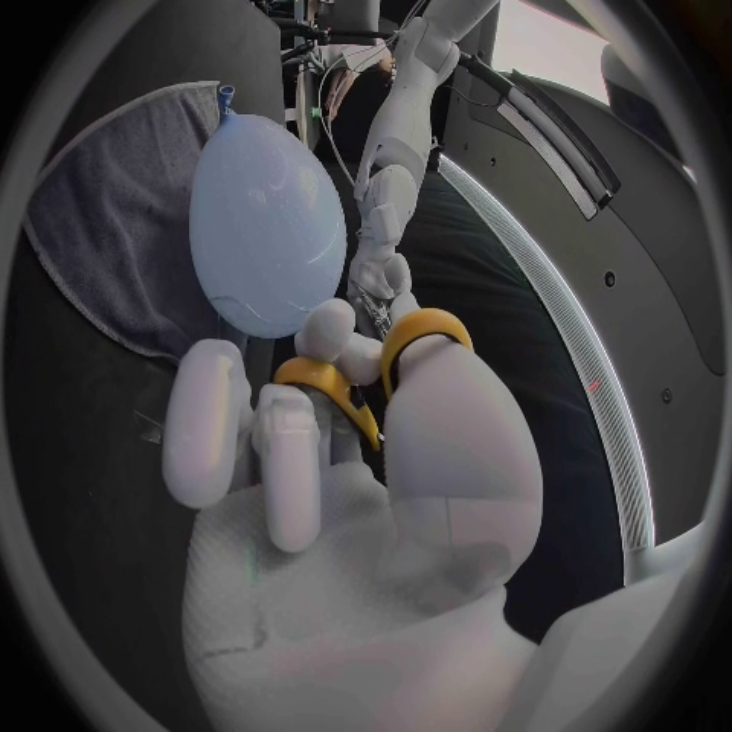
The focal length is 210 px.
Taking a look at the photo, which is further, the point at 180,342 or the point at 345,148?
the point at 345,148

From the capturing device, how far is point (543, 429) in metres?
0.776

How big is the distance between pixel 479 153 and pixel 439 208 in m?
0.789

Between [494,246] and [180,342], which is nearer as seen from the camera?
[180,342]

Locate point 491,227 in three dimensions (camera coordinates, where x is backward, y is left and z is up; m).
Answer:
(-1.590, -1.267, 1.069)

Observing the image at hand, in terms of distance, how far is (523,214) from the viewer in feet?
3.984

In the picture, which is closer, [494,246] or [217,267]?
[217,267]

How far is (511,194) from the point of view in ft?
4.220

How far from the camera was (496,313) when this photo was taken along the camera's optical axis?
1081mm

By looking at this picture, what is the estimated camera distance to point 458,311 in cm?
104.0

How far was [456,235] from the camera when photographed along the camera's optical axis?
1447 mm

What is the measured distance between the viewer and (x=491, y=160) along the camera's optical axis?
54.97 inches

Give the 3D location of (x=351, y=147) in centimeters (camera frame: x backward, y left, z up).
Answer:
(-215.9, 12.5, 233.5)

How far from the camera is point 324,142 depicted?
204.8 cm

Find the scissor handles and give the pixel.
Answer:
(389, 359)

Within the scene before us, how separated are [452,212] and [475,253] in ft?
1.905

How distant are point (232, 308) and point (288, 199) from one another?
0.097 meters

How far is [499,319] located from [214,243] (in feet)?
4.389
